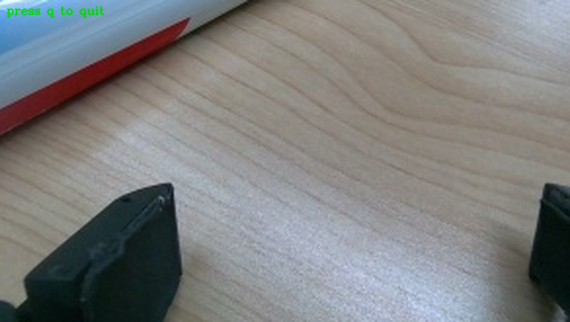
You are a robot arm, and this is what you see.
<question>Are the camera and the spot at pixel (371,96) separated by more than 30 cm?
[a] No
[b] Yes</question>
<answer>a</answer>
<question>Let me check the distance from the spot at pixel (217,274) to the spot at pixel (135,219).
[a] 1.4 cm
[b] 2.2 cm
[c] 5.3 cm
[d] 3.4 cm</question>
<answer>d</answer>
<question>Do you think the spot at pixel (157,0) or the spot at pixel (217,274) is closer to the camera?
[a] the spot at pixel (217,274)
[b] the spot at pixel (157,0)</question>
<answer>a</answer>
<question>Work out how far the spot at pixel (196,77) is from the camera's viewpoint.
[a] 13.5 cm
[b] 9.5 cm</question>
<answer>a</answer>
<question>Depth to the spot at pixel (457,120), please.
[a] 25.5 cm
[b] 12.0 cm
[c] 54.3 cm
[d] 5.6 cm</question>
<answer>b</answer>
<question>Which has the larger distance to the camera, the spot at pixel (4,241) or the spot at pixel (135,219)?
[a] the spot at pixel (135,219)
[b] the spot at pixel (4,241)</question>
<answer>b</answer>
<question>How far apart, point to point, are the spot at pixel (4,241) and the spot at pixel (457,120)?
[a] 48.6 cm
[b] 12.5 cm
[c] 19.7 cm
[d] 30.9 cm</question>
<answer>b</answer>
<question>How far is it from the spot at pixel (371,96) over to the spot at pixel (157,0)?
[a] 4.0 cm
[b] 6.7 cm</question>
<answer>b</answer>
